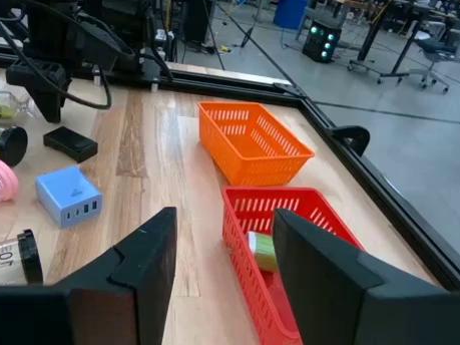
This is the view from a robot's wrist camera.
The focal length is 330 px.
Operator: Does the blue block seen at [70, 199] lie within pixel columns width / 2 to width?
Robot: No.
Operator: In the sentence 'the orange basket seen at [276, 159] is ___ than the blue block seen at [70, 199]', which word makes the sentence false, bigger or smaller?
Robot: Smaller.
Operator: Which would you need a bigger bag to carry, the blue block seen at [70, 199] or the orange basket seen at [276, 159]?
Robot: The orange basket.
